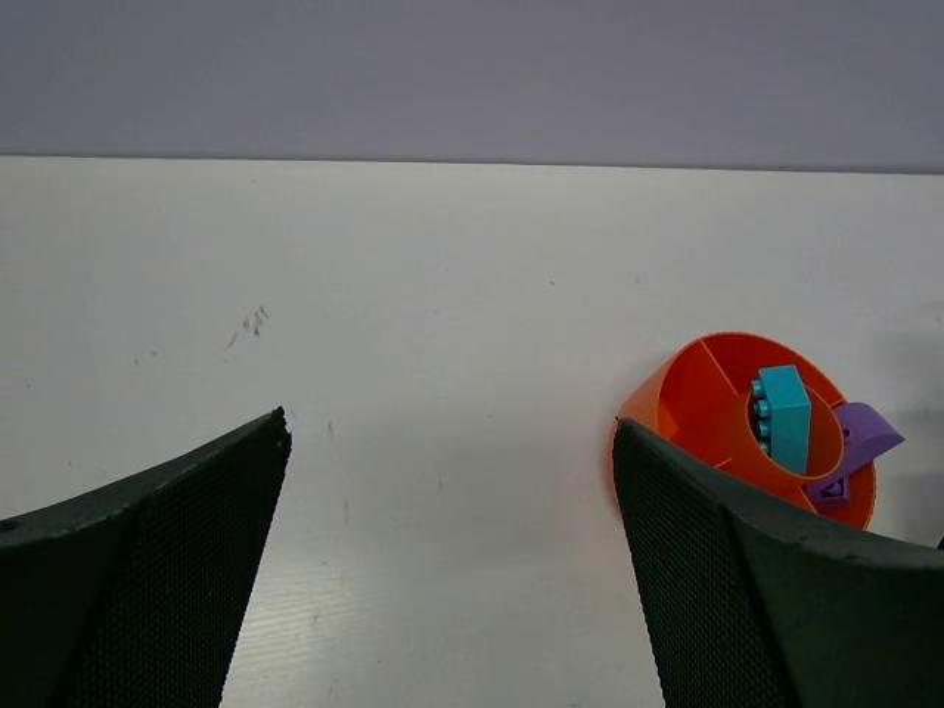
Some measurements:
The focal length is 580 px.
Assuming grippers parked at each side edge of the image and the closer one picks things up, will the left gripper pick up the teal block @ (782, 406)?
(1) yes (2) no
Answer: 2
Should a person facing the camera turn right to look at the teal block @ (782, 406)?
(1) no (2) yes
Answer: 1
